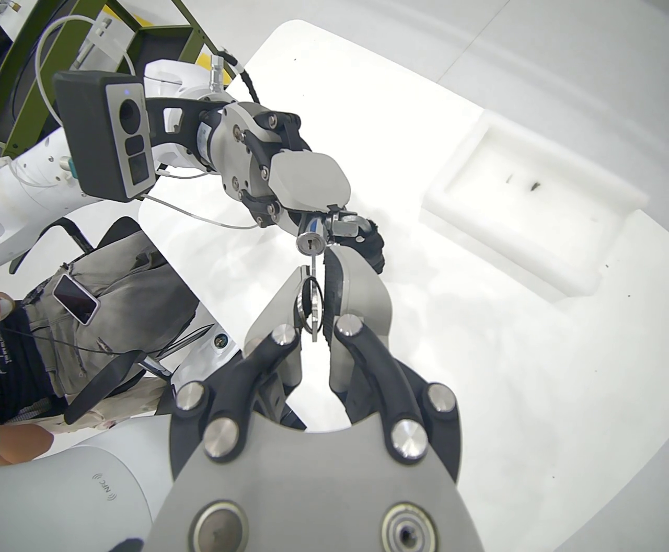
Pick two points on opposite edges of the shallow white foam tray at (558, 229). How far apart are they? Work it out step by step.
Real size ≈ 17.1 cm
Opposite edges: (502, 255), (566, 149)
Size in the image = √((566 - 502)² + (255 - 149)²) = 124 px
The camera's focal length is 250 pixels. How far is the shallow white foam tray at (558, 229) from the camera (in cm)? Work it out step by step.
Depth = focal length × real size / size in the image = 250 × 17.1 / 124 = 34.5 cm
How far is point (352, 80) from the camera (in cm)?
47.3
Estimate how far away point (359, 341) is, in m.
0.081
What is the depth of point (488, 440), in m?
0.351
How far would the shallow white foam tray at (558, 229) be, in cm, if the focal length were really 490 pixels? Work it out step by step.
Depth = focal length × real size / size in the image = 490 × 17.1 / 124 = 67.6 cm
